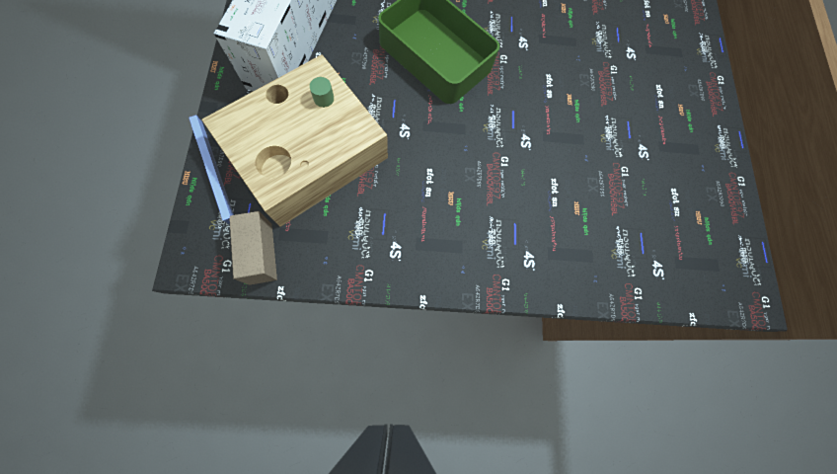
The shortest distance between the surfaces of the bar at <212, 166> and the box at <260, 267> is 16 mm.
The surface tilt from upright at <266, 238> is 1 deg.
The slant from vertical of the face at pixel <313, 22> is 0 deg.
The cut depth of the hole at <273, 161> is 23 mm.
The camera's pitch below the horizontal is 74 deg.
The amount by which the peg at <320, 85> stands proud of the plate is 25 mm.
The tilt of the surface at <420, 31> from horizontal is 0 deg.
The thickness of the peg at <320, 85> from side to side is 27 mm.
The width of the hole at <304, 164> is 11 mm.
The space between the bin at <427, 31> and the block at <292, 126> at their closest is 106 mm.
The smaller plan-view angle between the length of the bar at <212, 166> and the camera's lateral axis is 66 deg.
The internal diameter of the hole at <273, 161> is 43 mm.
